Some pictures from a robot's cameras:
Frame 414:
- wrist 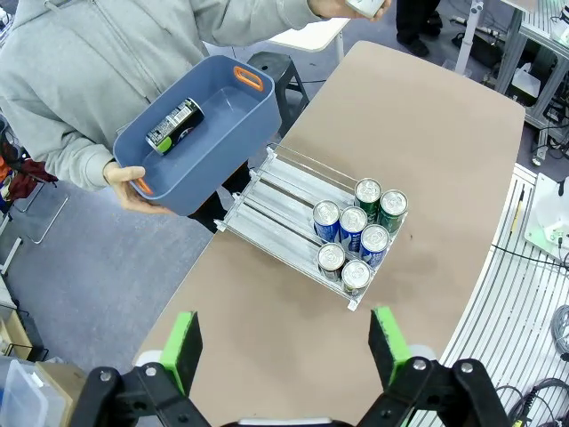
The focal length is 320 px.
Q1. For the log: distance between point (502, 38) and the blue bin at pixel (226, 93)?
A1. 100.9 in

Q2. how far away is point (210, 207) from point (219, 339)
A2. 21.2 in

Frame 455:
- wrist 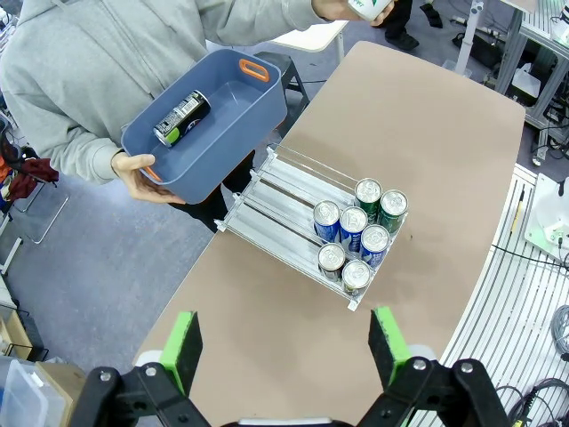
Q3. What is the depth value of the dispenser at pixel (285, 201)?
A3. 30.1 in

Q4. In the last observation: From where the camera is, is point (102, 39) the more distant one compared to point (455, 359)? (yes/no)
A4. No

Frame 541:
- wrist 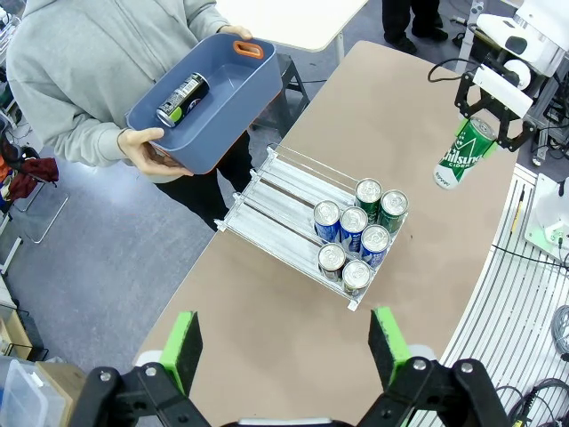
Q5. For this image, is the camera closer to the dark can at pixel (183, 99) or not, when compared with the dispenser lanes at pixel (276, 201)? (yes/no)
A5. Yes

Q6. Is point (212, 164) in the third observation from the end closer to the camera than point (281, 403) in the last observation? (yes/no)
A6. Yes

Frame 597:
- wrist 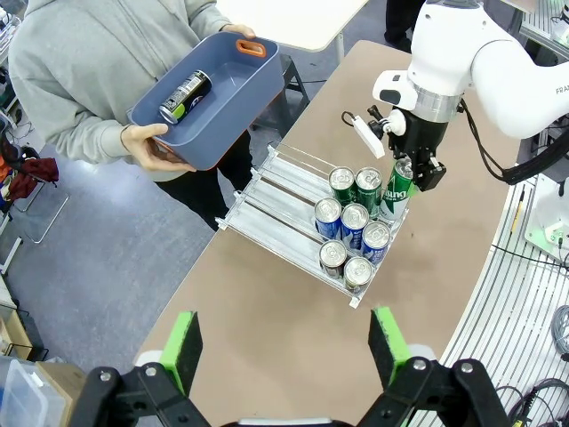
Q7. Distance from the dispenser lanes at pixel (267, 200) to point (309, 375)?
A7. 16.3 in

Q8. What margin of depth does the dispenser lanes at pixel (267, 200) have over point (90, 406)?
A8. 27.7 in

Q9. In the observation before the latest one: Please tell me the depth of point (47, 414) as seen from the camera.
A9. 38.8 in

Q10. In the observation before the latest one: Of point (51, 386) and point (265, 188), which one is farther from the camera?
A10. Point (51, 386)

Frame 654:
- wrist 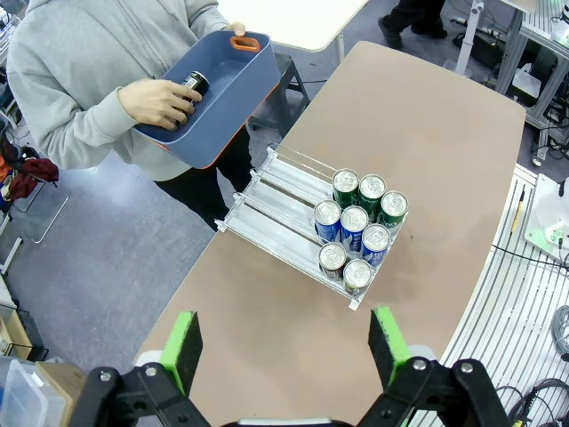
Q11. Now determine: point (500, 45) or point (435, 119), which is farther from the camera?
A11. Point (500, 45)

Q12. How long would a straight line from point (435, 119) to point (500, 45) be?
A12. 80.3 in

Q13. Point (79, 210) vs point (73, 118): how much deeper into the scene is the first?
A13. 60.2 in

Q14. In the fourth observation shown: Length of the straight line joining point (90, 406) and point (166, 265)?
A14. 71.4 in

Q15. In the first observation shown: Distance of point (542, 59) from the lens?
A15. 55.0 in

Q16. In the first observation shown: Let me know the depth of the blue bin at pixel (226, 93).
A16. 25.7 in

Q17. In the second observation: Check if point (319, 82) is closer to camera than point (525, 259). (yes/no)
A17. No

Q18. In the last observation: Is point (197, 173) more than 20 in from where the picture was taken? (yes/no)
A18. Yes

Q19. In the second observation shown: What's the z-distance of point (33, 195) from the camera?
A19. 87.2 in

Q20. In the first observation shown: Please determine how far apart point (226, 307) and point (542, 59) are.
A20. 90.0 in

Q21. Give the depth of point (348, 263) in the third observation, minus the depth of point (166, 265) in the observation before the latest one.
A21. -46.7 in

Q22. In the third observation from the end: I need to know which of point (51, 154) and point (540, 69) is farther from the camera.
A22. Point (51, 154)

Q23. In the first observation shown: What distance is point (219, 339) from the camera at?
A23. 26.5 in

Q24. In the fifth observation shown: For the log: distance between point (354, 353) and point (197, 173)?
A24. 25.5 in

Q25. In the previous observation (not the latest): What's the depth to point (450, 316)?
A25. 23.7 in

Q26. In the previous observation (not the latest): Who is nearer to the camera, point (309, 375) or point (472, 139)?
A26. Point (309, 375)

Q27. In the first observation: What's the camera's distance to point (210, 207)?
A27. 43.4 in

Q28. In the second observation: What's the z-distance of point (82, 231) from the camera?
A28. 77.1 in

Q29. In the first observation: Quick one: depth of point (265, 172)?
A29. 31.6 in

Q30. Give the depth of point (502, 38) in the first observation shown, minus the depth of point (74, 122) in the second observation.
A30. 53.0 in

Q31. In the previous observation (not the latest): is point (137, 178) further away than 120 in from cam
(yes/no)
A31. No

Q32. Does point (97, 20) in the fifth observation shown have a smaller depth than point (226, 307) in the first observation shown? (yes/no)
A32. Yes

